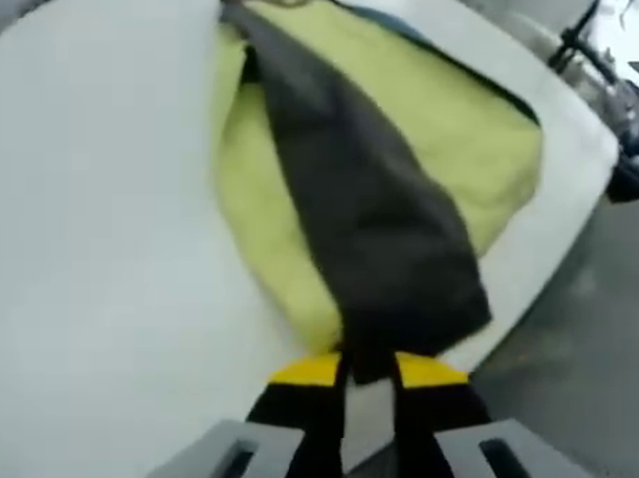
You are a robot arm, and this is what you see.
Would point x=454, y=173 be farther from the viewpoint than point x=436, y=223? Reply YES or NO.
YES.
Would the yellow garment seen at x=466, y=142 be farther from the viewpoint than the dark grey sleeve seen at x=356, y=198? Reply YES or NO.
YES.
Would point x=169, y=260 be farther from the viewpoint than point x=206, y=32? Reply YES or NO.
NO.
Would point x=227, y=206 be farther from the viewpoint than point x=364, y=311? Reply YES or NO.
YES.
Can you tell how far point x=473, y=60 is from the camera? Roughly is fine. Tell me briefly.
The camera is 341 millimetres from point x=473, y=60.
